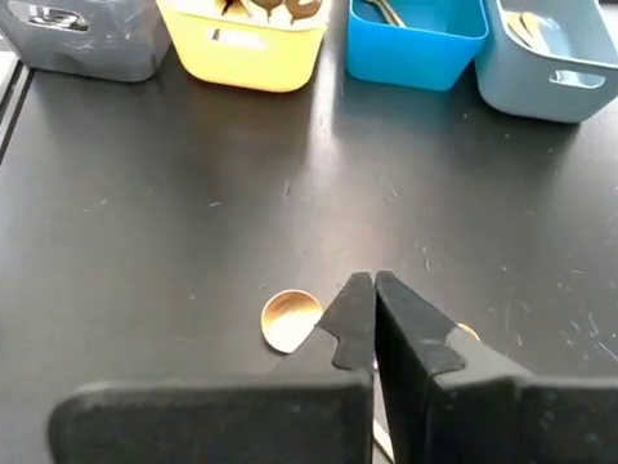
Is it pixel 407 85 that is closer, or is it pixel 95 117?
pixel 95 117

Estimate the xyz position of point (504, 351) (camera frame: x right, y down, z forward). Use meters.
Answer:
(0.136, 0.083, 0.283)

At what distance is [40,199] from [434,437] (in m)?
0.341

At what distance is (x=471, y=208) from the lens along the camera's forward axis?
0.344m

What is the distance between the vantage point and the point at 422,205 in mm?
342

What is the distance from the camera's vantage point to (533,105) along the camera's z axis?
381 mm

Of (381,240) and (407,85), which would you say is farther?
(407,85)

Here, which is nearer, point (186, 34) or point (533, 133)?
point (186, 34)

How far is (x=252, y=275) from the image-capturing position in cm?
29.9

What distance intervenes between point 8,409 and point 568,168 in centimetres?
46.2

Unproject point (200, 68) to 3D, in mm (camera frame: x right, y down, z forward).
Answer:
(-96, -144, 376)

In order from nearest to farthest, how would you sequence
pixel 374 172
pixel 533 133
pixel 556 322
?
1. pixel 556 322
2. pixel 374 172
3. pixel 533 133

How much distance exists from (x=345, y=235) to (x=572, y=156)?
0.800ft

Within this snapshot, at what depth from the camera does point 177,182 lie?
0.336 meters

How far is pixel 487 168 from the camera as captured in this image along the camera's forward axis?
36.9 centimetres

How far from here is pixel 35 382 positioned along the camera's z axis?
0.254 m

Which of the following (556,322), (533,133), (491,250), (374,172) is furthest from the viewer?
(533,133)

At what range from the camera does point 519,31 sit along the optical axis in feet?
1.543

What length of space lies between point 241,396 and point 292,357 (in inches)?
1.20

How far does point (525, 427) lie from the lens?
0.038 m

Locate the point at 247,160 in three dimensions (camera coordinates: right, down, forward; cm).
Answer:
(-5.0, -5.9, 35.3)

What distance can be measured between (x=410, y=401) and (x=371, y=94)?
1.225ft

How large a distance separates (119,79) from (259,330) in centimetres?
26.5
